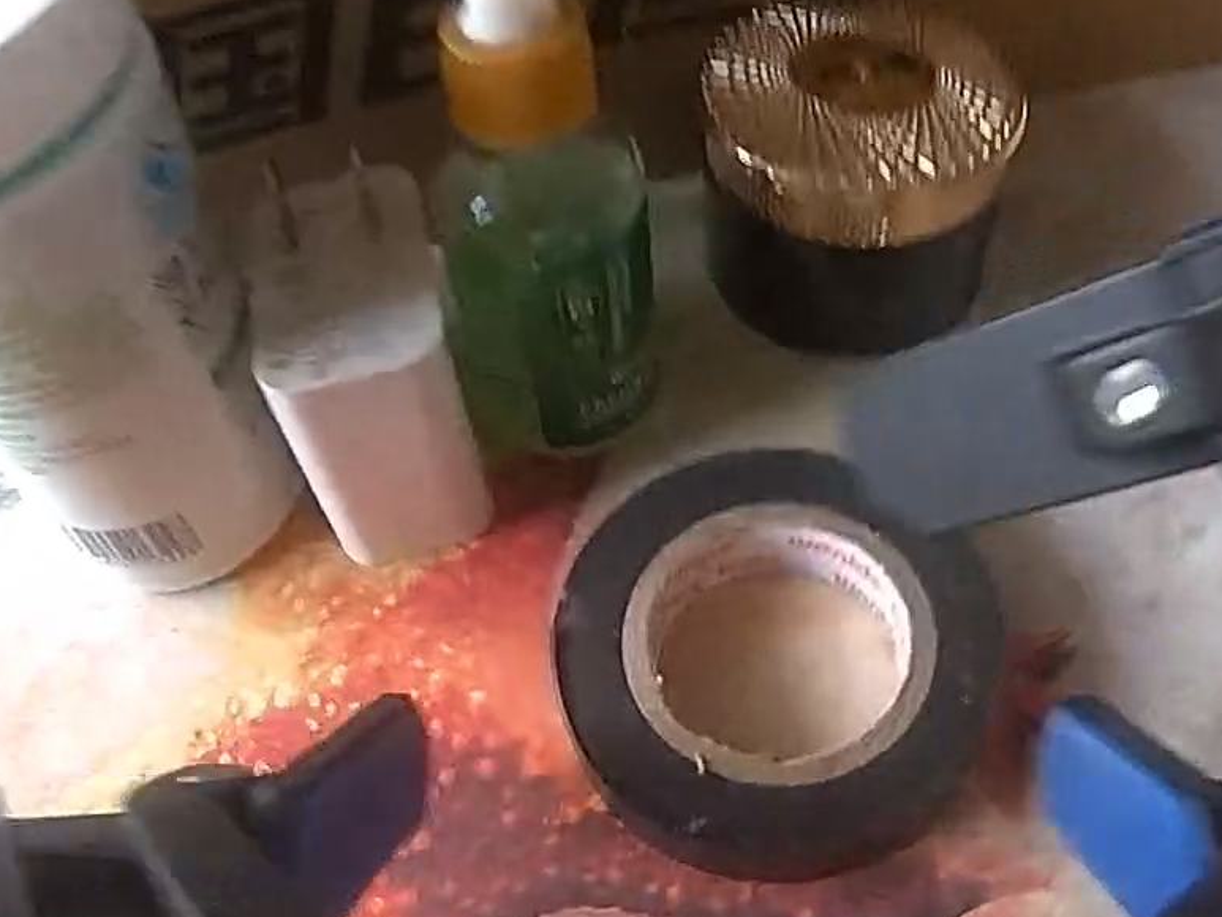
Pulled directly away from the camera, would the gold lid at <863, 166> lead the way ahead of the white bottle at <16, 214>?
yes
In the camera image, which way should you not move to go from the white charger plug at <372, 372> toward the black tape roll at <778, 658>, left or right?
left
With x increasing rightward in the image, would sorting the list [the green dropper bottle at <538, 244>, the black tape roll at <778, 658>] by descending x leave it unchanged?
no
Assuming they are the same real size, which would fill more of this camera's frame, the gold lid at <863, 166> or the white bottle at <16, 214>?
the white bottle
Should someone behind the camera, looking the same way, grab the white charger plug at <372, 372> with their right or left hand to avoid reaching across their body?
left
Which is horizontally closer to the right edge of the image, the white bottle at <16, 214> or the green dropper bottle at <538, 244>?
the green dropper bottle
